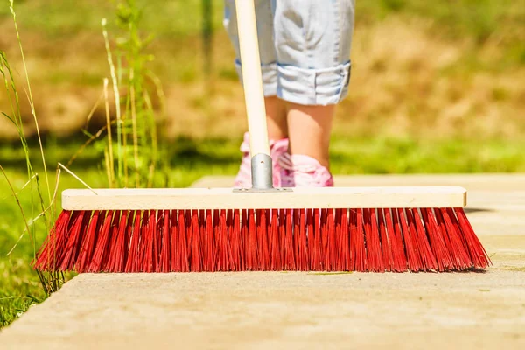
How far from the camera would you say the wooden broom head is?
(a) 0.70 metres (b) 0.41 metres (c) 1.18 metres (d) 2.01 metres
d
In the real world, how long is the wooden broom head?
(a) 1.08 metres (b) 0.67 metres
b
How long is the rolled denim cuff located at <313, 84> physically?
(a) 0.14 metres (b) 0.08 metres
a
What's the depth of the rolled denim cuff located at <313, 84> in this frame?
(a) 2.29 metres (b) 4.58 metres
a
